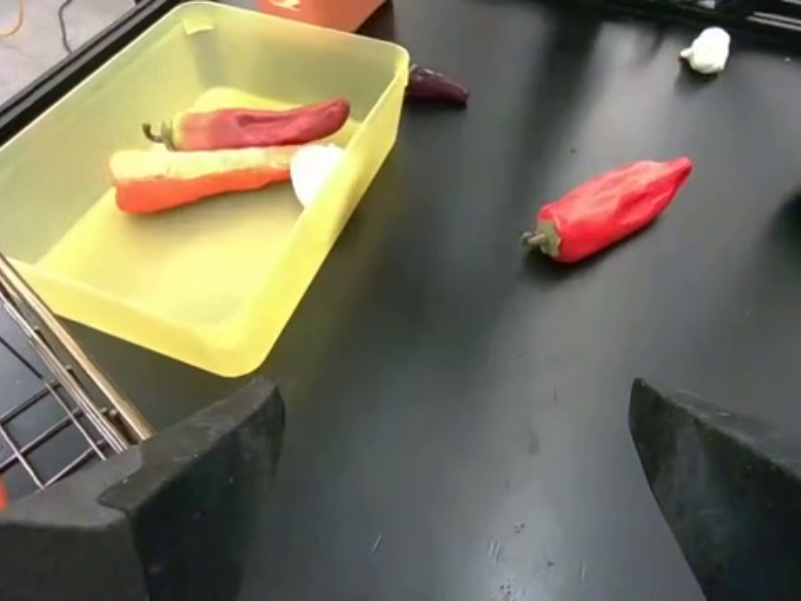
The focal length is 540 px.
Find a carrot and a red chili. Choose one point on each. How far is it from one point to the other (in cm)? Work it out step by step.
Carrot: at (199, 174), depth ≈ 35.7 cm
Red chili: at (249, 124), depth ≈ 38.0 cm
Offset in the image plane ≈ 4.9 cm
Depth offset = 38.0 - 35.7 = 2.3 cm
Distance = √(offset in the image plane² + depth offset²) = √(4.9² + 2.3²) = 5.4 cm
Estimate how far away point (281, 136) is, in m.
0.381
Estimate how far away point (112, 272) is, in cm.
34.1
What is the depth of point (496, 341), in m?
0.322
